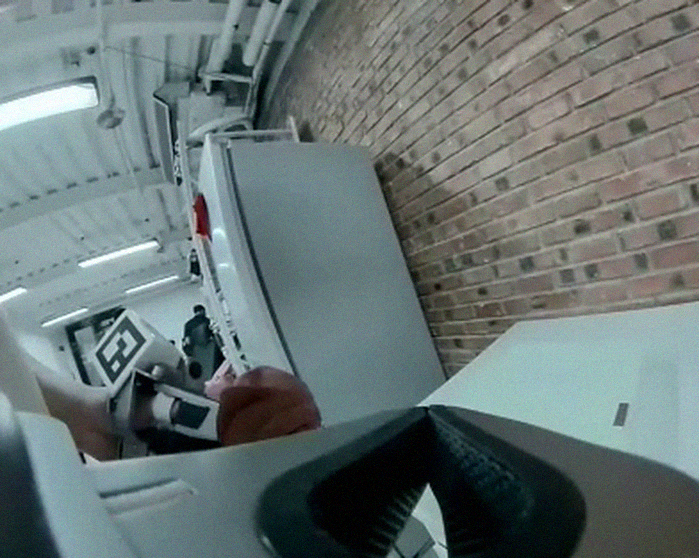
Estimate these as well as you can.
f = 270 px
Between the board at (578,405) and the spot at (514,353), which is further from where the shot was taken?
The spot at (514,353)

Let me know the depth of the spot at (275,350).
69.6cm

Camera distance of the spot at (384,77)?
89.2cm

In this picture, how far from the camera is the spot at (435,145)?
78.5cm

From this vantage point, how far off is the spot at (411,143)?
87.5cm

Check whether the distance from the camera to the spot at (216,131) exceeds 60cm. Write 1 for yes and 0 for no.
1

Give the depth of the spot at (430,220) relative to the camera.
89.1cm

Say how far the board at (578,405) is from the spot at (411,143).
91.2cm

